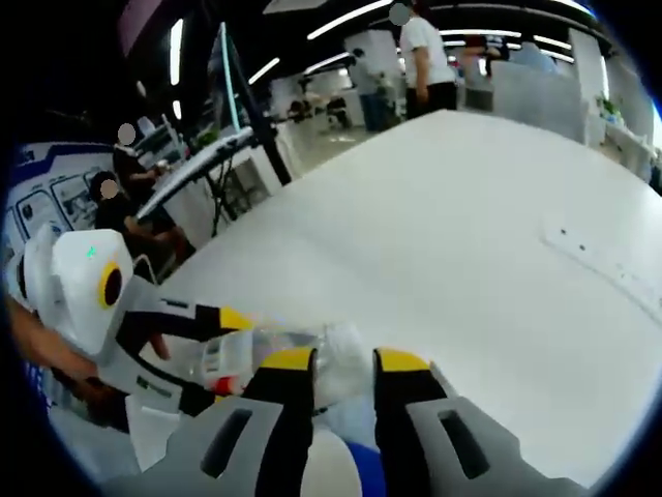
measured depth of the spot at [187, 263] (centimeters):
34.9
the spot at [371, 224] depth value (centimeters):
26.7
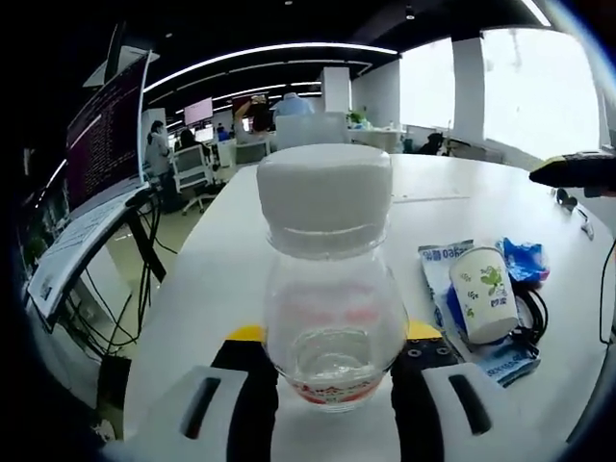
measured depth of the white table at pixel [452, 196] (centimeters):
47.7
the spot at [436, 346] depth value (centimeters):
6.7
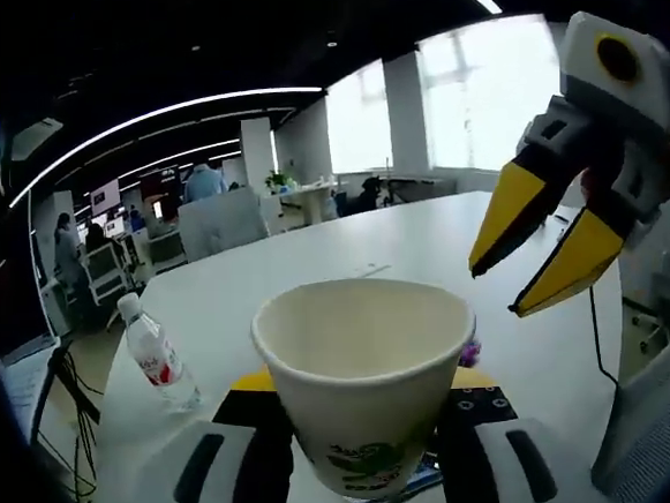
measured depth of the spot at [294, 204] (centimeters):
547.1
the spot at [192, 190] depth value (centimeters):
212.4
